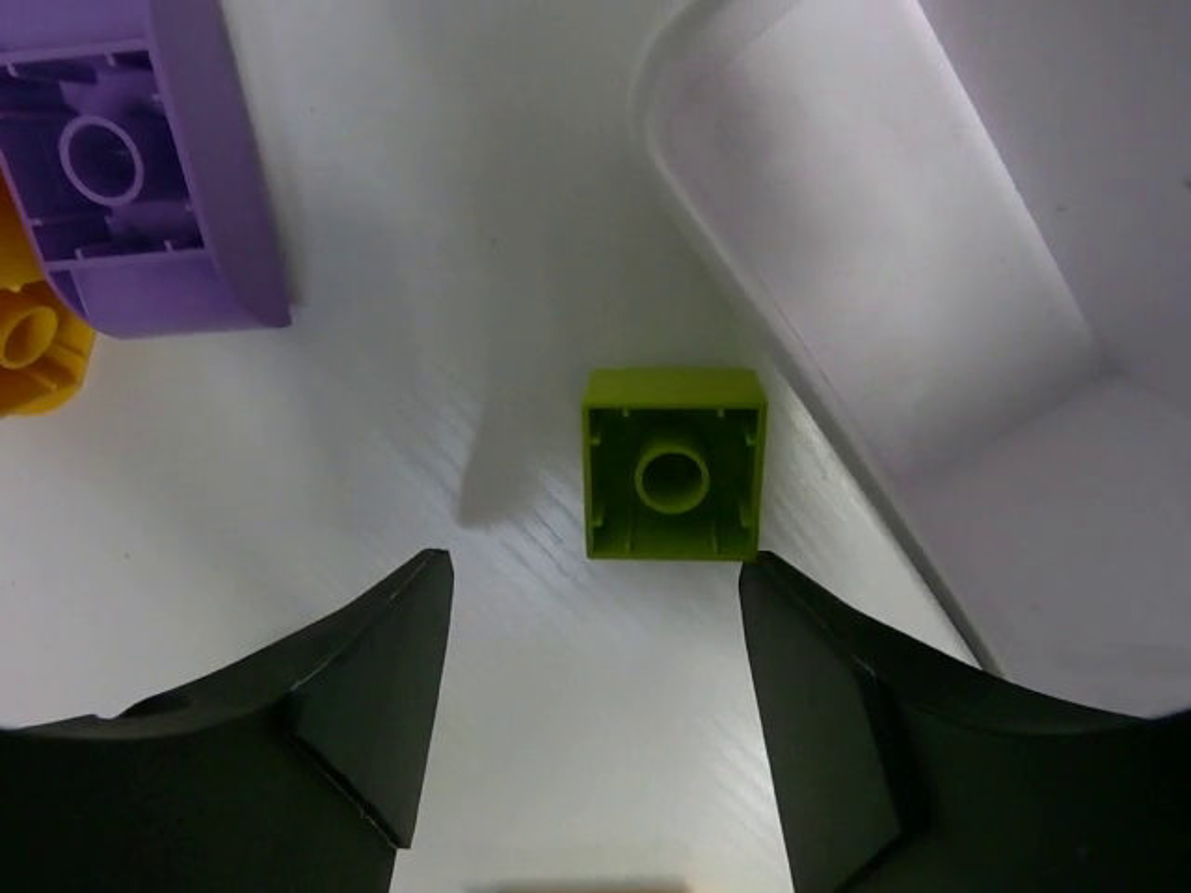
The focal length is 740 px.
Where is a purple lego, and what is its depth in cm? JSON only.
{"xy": [134, 175], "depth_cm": 11.9}
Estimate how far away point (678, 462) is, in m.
0.136
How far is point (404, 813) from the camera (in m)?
0.112
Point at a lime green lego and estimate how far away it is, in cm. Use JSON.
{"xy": [672, 436], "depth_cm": 12.9}
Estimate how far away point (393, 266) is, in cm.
14.0
